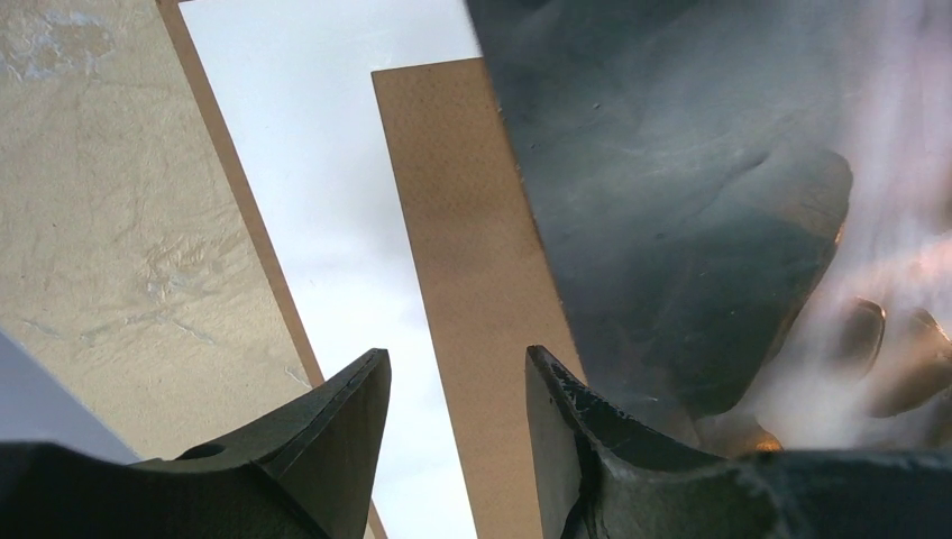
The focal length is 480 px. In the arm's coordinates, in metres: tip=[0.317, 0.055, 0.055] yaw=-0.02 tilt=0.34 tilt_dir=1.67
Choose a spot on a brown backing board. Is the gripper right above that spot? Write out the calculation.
Brown backing board: pixel (491, 298)
Spot straight below the gripper: (466, 288)
Error right in the image ≈ 0.009 m
Error up in the image ≈ -0.004 m
Image right, in the arm's axes = (cos(yaw), sin(yaw)) = (cos(-0.02), sin(-0.02)) = (1.000, -0.020)
Image up, in the arm's axes = (-sin(yaw), cos(yaw)) = (0.020, 1.000)
Move = error right · image right + error up · image up = 0.009 · (1.000, -0.020) + (-0.004) · (0.020, 1.000) = (0.009, -0.004) m
New position = tip + move = (0.317, 0.055) + (0.009, -0.004) = (0.326, 0.051) m
Length of the move = √(0.009² + (-0.004)²) = 0.010 m
Lined up (within 0.02 m)? 0.010 < 0.02, so yes
